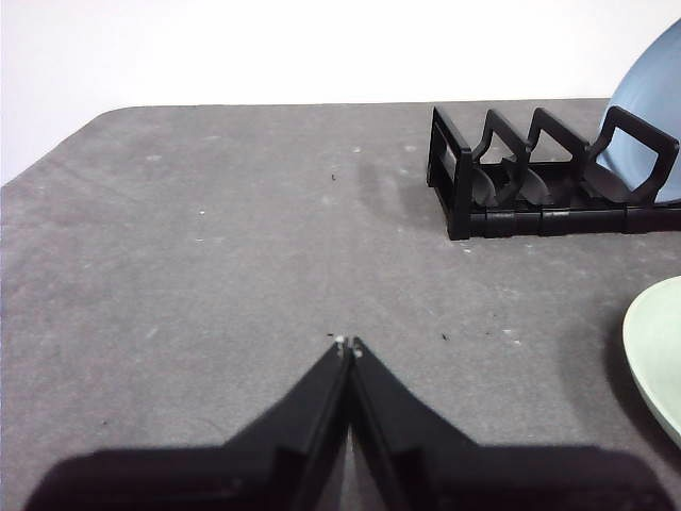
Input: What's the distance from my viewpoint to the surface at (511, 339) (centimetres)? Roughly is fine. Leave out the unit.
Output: 30
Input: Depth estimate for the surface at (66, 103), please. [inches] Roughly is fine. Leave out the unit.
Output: 29
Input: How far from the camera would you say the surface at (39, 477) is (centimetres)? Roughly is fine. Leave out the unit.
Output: 23
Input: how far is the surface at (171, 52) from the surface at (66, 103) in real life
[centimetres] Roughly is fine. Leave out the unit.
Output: 19
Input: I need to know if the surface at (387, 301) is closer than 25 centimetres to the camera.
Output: no
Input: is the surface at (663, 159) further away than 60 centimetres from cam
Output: no
